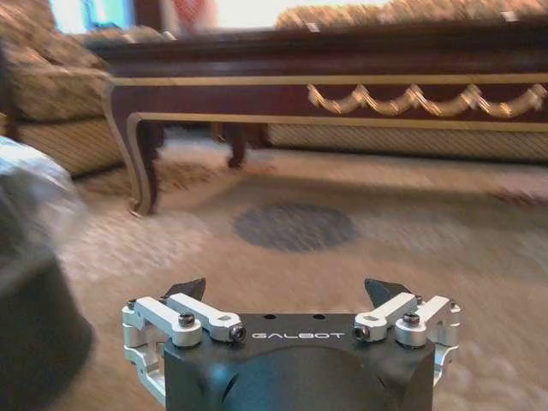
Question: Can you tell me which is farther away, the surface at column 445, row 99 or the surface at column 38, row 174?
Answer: The surface at column 445, row 99.

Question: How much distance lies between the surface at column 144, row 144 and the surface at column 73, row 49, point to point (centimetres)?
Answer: 113.6 centimeters.

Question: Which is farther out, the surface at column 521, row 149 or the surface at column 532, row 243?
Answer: The surface at column 521, row 149.

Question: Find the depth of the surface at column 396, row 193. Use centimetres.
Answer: 129.5 centimeters.

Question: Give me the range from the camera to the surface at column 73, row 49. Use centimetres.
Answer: 171.5 centimeters.

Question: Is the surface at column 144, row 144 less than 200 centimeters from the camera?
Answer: Yes.

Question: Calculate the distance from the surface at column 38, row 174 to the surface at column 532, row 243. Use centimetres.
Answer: 108.6 centimeters.

